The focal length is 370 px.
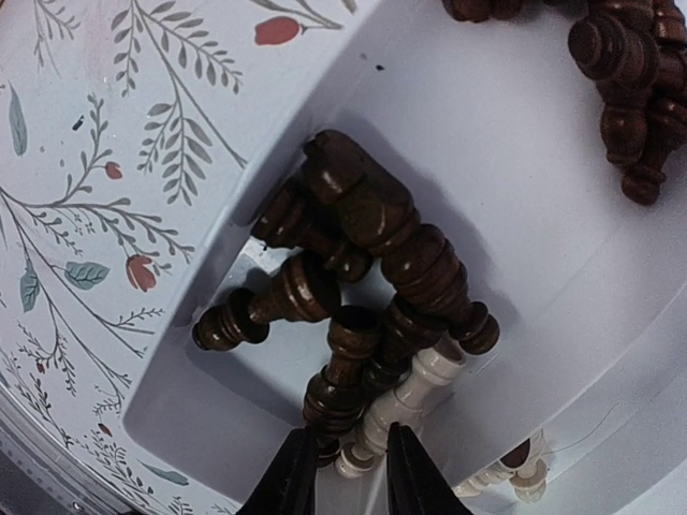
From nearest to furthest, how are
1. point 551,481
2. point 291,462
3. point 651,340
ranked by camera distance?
1. point 291,462
2. point 651,340
3. point 551,481

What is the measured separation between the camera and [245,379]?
11.0 cm

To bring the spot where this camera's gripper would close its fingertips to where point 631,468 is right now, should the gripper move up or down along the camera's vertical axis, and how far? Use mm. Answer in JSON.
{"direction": "down", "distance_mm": 33}

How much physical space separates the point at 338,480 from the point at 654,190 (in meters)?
0.12

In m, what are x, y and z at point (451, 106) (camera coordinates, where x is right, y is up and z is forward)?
(0.024, 0.034, 0.076)

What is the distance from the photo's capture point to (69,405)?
0.14 m

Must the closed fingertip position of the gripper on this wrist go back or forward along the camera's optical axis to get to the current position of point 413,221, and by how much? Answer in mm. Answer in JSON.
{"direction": "back", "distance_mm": 18}

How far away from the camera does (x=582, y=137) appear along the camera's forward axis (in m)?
0.07

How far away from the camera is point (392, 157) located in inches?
3.23

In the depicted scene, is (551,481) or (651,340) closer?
(651,340)

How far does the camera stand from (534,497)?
0.11 meters

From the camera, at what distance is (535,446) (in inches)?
3.80

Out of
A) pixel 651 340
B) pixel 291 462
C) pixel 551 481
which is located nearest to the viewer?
pixel 291 462

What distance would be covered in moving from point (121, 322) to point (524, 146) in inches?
5.26

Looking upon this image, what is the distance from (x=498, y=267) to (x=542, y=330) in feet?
0.07

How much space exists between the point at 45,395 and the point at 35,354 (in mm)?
30

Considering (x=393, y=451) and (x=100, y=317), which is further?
(x=100, y=317)

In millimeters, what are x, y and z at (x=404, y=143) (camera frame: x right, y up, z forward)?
(14, 26, 81)

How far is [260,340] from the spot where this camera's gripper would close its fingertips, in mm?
38

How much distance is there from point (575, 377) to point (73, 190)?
151 millimetres

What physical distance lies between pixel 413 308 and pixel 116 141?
0.302 feet

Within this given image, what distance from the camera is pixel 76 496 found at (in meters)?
0.18

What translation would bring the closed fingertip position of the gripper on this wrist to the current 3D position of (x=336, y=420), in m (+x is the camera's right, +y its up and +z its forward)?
(-0.004, 0.007, 0.001)

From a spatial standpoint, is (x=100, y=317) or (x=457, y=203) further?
(x=100, y=317)

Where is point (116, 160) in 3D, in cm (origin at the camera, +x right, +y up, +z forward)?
(-6.6, 2.7, 8.9)

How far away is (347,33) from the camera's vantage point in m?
0.07

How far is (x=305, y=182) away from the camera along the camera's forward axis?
0.263 feet
